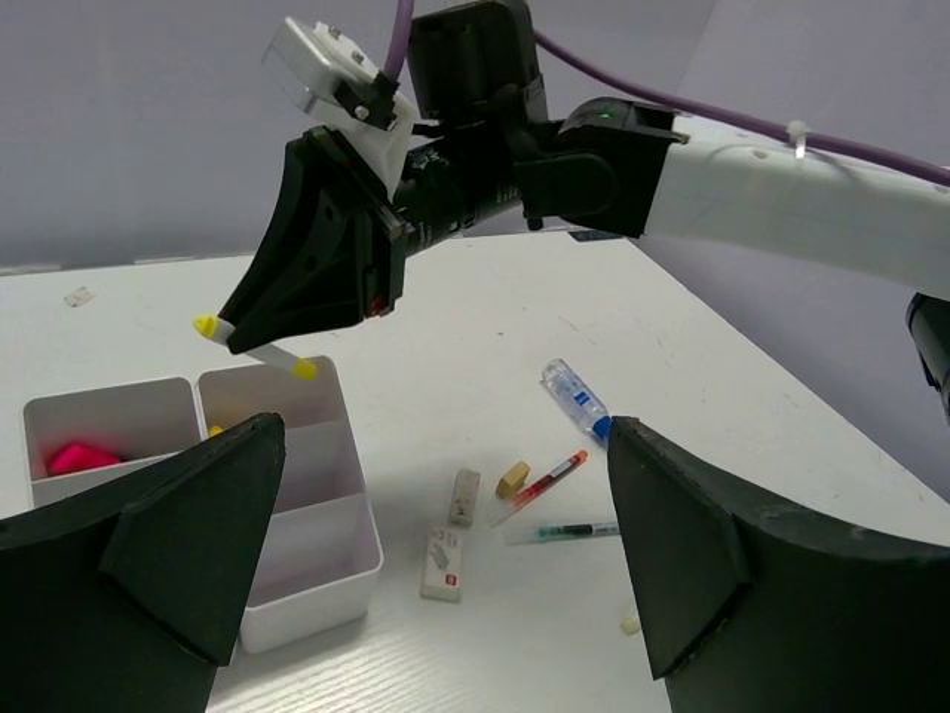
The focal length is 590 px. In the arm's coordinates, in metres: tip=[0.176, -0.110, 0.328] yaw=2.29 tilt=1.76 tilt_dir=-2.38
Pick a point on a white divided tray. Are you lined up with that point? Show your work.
White divided tray: at (321, 556)
Where the gripper would land if lowered vertically: below the image
Error right in the image ≈ -0.030 m
Error up in the image ≈ 0.138 m
Image right, in the arm's axes = (cos(yaw), sin(yaw)) = (cos(2.29), sin(2.29)) = (-0.659, 0.752)
Image up, in the arm's axes = (-sin(yaw), cos(yaw)) = (-0.752, -0.659)
Move = error right · image right + error up · image up = -0.030 · (-0.659, 0.752) + 0.138 · (-0.752, -0.659) = (-0.084, -0.114) m
Target = tip + move = (0.176, -0.110) + (-0.084, -0.114) = (0.092, -0.224) m
Distance to move = √((-0.084)² + (-0.114)²) = 0.142 m
Lined up (within 0.02 m)? 0.142 ≥ 0.02, so no
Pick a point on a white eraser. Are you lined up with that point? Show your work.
White eraser: at (443, 548)
Where the gripper would land if lowered vertically: below the image
Error right in the image ≈ 0.064 m
Error up in the image ≈ 0.166 m
Image right, in the arm's axes = (cos(yaw), sin(yaw)) = (cos(2.29), sin(2.29)) = (-0.659, 0.752)
Image up, in the arm's axes = (-sin(yaw), cos(yaw)) = (-0.752, -0.659)
Move = error right · image right + error up · image up = 0.064 · (-0.659, 0.752) + 0.166 · (-0.752, -0.659) = (-0.167, -0.061) m
Target = tip + move = (0.176, -0.110) + (-0.167, -0.061) = (0.009, -0.171) m
Distance to move = √((-0.167)² + (-0.061)²) = 0.178 m
Lined up (within 0.02 m)? 0.178 ≥ 0.02, so no
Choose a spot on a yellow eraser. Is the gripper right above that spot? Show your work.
Yellow eraser: at (509, 483)
Where the gripper would land if lowered vertically: below the image
Error right in the image ≈ 0.122 m
Error up in the image ≈ 0.238 m
Image right, in the arm's axes = (cos(yaw), sin(yaw)) = (cos(2.29), sin(2.29)) = (-0.659, 0.752)
Image up, in the arm's axes = (-sin(yaw), cos(yaw)) = (-0.752, -0.659)
Move = error right · image right + error up · image up = 0.122 · (-0.659, 0.752) + 0.238 · (-0.752, -0.659) = (-0.259, -0.065) m
Target = tip + move = (0.176, -0.110) + (-0.259, -0.065) = (-0.083, -0.175) m
Distance to move = √((-0.259)² + (-0.065)²) = 0.267 m
Lined up (within 0.02 m)? 0.267 ≥ 0.02, so no
